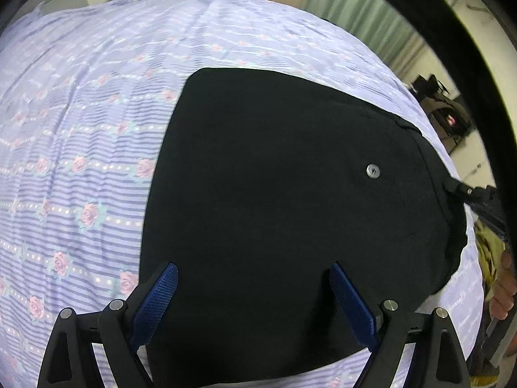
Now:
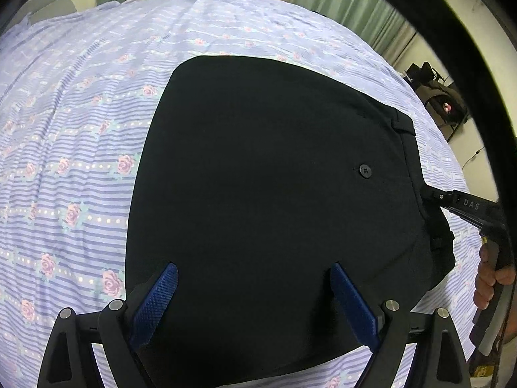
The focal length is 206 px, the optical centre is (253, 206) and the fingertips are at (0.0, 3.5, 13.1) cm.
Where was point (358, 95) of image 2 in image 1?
[367, 106]
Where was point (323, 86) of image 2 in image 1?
[335, 98]
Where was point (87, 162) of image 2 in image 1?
[105, 162]
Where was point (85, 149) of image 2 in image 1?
[101, 149]
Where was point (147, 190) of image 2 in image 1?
[164, 194]
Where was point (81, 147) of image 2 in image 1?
[97, 146]
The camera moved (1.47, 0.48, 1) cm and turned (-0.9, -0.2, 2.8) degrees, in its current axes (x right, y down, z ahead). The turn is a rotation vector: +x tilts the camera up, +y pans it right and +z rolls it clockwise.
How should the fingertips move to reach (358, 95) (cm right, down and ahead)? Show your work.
Match in image 1: (367, 106)
Lens distortion: too large to triangulate
Depth by eye ≈ 19.8 cm
Right of the camera ≈ 12.7 cm
Down from the camera ≈ -13.4 cm
Offset = (right, down, depth) - fingertips = (12.7, -13.4, 19.8) - (0.0, 3.5, 13.1) = (12.7, -16.9, 6.7) cm
Would closing now pinch that exact spot? no
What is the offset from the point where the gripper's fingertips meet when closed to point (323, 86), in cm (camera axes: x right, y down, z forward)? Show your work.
Match in image 1: (335, 98)
Lens distortion: too large to triangulate
Depth by eye ≈ 19.1 cm
Right of the camera ≈ 7.8 cm
Down from the camera ≈ -13.3 cm
Offset = (right, down, depth) - fingertips = (7.8, -13.3, 19.1) - (0.0, 3.5, 13.1) = (7.8, -16.8, 6.0) cm
Would closing now pinch that exact spot? no
